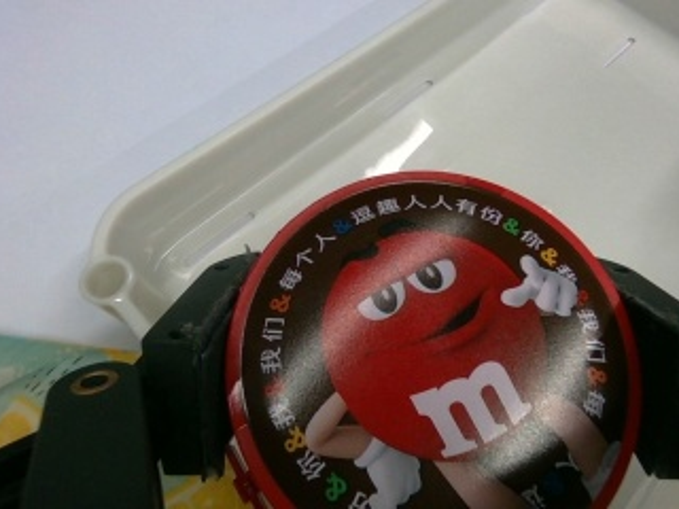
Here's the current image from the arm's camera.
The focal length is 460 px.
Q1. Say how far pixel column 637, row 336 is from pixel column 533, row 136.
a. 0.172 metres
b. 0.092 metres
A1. a.

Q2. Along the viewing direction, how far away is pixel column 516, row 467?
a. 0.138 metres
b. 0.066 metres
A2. b.

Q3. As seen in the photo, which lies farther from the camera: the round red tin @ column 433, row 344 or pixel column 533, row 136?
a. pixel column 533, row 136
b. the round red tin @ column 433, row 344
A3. a.

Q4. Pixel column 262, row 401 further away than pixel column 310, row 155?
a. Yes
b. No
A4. b.

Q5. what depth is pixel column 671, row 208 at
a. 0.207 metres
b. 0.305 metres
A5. a.

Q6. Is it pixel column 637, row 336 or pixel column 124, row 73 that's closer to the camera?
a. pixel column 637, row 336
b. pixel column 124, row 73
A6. a.

